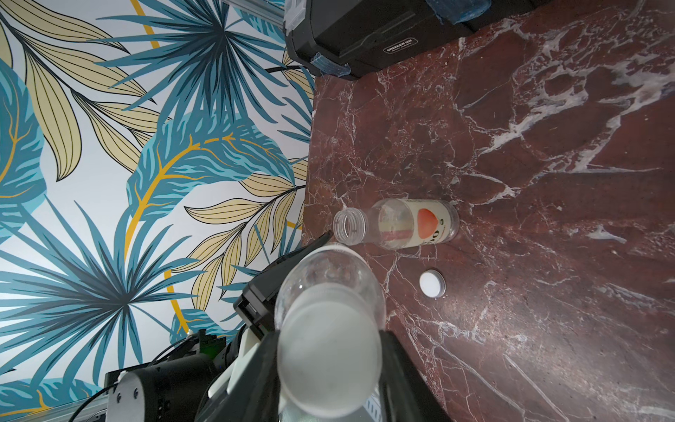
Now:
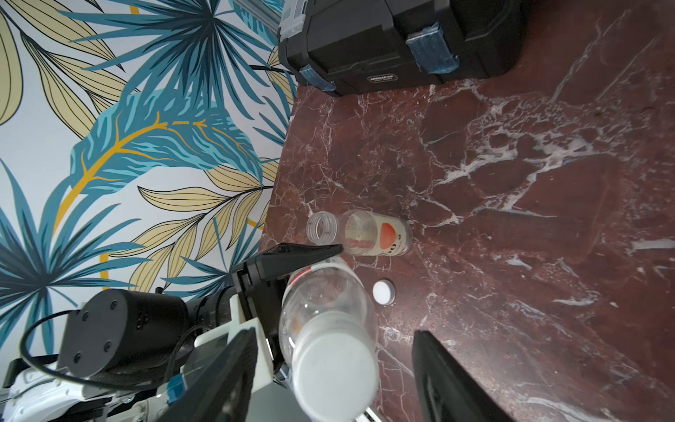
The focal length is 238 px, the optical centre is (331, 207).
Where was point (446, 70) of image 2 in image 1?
[475, 13]
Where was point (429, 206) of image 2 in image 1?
[475, 181]
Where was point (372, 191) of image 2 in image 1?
[406, 174]
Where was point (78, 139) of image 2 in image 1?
[130, 173]
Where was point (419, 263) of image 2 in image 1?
[471, 248]
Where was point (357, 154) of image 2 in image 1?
[384, 137]
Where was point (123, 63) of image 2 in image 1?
[154, 96]
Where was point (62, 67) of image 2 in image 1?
[107, 112]
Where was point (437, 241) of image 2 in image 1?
[489, 221]
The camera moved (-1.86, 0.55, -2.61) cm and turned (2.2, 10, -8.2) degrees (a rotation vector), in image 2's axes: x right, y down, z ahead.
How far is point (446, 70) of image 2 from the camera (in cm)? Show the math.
Same point in image 1: (475, 13)
Lens distortion: small, but non-square pixels can throw off triangulation
Depth by eye ≈ 33.6 cm
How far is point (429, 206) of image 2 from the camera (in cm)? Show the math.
Same point in image 1: (475, 181)
Lens distortion: small
With the camera's turn undone = (475, 181) rotated by (-2.2, -10, 8.2) degrees = (424, 208)
Parallax in x = 424 − 429 = -5 px, too small to triangulate
Depth by eye ≈ 39.9 cm
